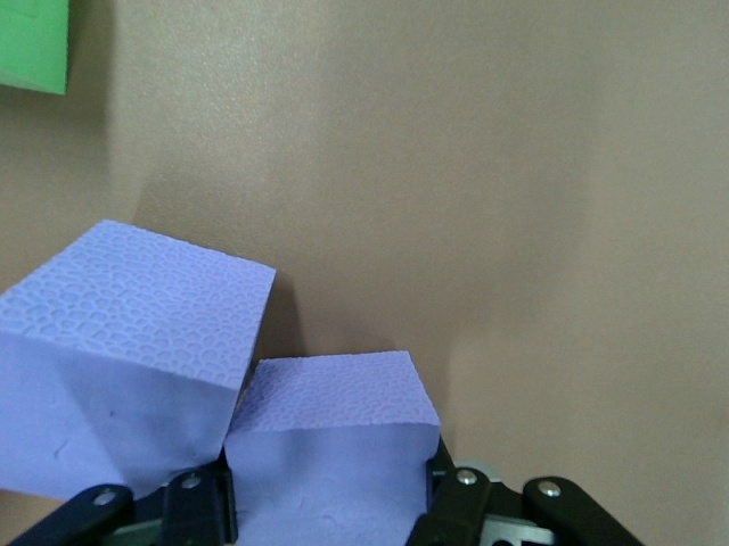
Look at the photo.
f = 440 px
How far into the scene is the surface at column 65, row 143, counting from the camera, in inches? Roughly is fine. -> 6in
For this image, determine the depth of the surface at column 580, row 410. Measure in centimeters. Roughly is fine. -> 20cm
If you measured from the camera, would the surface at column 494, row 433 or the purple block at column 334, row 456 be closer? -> The purple block at column 334, row 456
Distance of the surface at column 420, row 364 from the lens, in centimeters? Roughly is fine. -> 19cm
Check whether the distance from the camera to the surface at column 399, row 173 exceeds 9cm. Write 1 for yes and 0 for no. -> 1
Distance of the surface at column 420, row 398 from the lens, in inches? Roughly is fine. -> 5in
